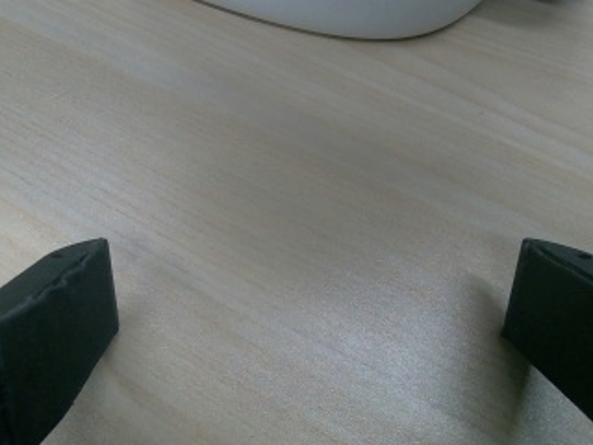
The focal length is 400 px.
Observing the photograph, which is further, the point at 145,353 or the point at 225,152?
the point at 225,152

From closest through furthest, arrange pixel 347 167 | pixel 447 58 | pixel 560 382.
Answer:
1. pixel 560 382
2. pixel 347 167
3. pixel 447 58

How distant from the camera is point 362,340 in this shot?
0.10 meters

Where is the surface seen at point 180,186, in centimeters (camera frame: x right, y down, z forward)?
(-3.4, -1.0, 11.5)

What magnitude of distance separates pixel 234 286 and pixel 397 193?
0.05 meters

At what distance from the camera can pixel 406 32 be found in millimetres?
138

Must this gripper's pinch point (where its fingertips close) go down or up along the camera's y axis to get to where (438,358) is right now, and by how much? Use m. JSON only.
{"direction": "down", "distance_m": 0.026}

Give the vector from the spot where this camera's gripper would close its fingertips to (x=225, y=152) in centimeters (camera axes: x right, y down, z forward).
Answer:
(-2.3, -2.7, 0.8)

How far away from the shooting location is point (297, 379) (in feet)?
0.31

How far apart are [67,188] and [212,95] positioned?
0.174 ft

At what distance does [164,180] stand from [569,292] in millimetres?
99

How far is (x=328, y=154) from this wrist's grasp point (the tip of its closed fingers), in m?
0.03

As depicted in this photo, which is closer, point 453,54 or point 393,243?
point 393,243

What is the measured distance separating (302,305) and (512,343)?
0.05 metres

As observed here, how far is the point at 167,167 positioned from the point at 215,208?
0.02 metres

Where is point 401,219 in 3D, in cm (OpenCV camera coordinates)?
(2.9, -0.1, 11.4)

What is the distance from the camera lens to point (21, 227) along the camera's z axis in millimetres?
107

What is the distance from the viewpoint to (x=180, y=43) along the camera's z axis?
141mm

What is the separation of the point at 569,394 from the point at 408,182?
0.211ft

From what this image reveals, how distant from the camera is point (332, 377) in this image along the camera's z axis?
95mm

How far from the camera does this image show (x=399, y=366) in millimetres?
97

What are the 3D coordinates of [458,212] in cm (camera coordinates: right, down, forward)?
(4.5, -0.3, 11.6)

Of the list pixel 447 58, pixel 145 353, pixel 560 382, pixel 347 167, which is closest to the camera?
pixel 560 382

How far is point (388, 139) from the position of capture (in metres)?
0.13

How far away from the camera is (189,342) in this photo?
0.10 metres

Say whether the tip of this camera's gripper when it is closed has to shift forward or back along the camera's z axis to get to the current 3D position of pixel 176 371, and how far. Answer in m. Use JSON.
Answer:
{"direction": "back", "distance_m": 0.020}

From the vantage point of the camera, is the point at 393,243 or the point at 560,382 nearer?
the point at 560,382
